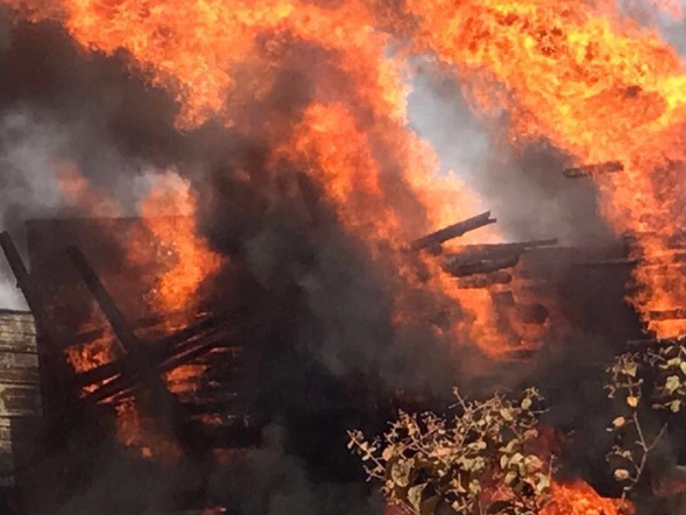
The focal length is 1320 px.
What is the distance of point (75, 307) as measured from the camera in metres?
18.9

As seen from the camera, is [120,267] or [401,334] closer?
[401,334]

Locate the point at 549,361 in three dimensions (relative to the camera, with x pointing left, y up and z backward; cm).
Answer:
(-226, -115, -1460)

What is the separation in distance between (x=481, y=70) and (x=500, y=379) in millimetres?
4271

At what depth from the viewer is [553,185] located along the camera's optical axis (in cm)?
1647

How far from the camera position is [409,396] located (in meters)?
15.7

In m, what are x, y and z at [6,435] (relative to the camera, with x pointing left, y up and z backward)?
(5.00, -2.64, -19.34)

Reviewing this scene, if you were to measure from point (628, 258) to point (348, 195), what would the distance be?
152 inches

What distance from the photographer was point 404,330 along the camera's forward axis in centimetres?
1587

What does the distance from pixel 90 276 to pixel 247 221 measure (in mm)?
2741

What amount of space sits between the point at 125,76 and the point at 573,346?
7.19 meters

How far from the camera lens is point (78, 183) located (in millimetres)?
19875

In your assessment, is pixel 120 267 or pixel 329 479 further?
pixel 120 267

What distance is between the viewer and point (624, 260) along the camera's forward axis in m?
14.7

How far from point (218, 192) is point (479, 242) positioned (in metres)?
3.74

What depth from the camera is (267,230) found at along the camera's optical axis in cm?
1719

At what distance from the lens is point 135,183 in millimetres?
19482

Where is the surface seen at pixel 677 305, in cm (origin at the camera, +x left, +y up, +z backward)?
(-355, -52, -1422)

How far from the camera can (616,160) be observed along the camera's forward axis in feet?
50.3

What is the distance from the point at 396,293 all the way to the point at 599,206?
263cm
